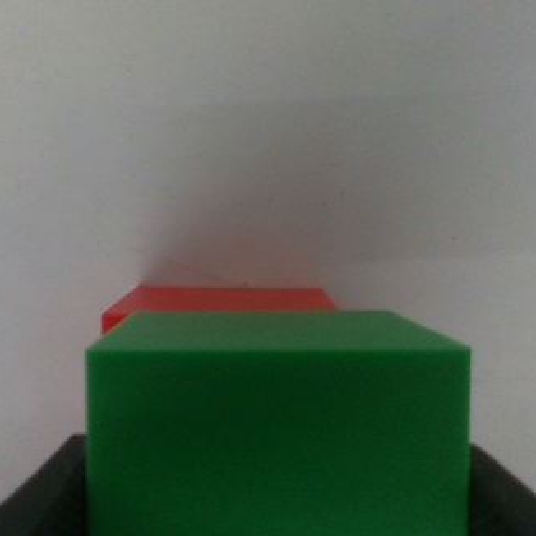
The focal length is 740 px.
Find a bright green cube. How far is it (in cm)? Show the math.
Pixel: (278, 441)
Edges: (87, 451), (467, 451)
Apparent span = 467 - 87 = 380 px
Real span ~ 5.1 cm
Distance = focal length * real span / apparent span = 740 * 5.1 / 380 = 9.9 cm
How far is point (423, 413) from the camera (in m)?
0.097
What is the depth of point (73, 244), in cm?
19.2
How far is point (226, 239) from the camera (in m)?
0.191
